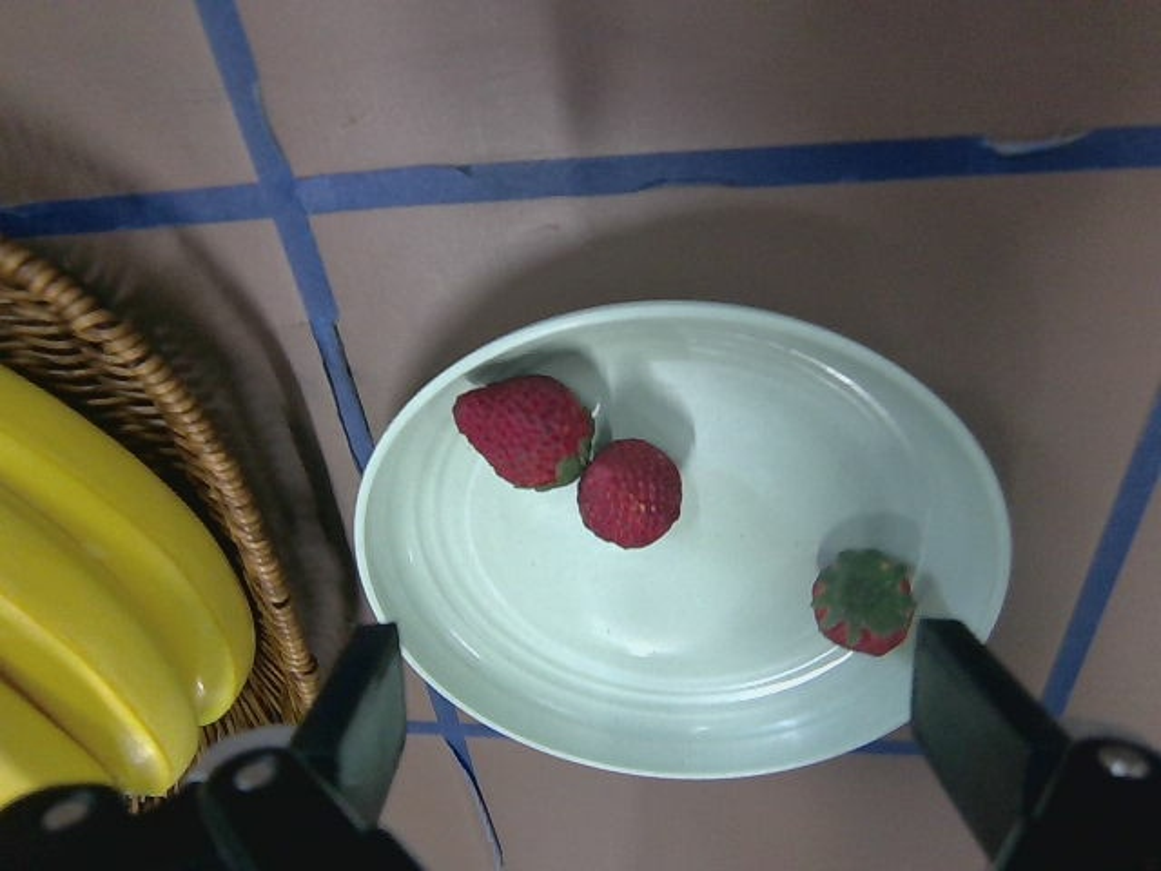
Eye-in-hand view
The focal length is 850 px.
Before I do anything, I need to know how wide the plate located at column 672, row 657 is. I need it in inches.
Looks like 7.4 inches.
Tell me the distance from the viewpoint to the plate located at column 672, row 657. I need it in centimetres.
It's 30.6 centimetres away.
